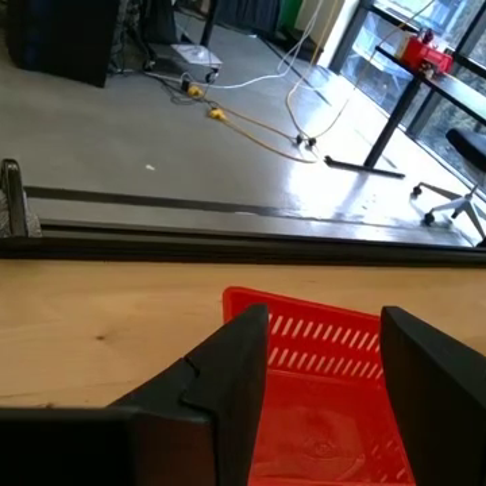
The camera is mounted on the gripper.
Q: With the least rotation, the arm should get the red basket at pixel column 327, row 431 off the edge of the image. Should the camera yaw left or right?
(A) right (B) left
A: B
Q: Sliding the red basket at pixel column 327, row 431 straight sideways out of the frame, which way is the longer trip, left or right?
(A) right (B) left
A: B
